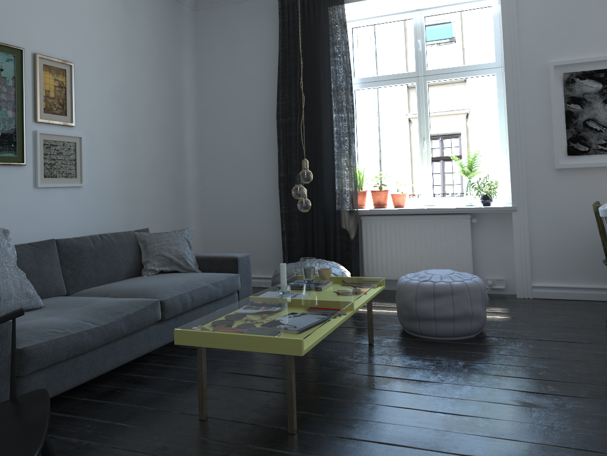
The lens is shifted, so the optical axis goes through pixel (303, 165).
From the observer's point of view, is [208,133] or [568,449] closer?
[568,449]

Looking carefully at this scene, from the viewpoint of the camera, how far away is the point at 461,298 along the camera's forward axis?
329 centimetres

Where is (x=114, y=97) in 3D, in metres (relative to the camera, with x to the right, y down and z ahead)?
(-1.63, -0.58, 4.48)

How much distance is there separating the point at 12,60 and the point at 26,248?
1.32m

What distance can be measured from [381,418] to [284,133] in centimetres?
328

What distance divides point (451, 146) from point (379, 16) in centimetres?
155

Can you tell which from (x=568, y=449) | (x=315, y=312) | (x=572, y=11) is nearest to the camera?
(x=568, y=449)

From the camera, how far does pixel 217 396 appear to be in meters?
2.52

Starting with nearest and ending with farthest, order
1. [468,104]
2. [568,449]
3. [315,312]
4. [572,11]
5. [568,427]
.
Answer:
[568,449] < [568,427] < [572,11] < [468,104] < [315,312]

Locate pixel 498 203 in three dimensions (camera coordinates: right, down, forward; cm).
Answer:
(185, 36, 495)

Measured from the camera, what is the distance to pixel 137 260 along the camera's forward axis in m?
3.99

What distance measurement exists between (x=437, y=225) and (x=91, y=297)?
9.68ft

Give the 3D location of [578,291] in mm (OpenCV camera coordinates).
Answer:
(2241, 1020, 4248)

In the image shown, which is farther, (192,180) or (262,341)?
(192,180)

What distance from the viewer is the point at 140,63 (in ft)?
15.8

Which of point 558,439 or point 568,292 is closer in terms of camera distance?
point 558,439

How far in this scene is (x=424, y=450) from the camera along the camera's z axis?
194cm

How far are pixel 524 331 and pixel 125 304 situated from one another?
2519 mm

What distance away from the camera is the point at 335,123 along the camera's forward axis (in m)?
4.95

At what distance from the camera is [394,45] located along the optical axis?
538cm

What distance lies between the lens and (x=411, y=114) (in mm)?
5298

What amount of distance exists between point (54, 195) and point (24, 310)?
4.11 ft

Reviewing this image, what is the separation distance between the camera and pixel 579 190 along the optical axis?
428 centimetres
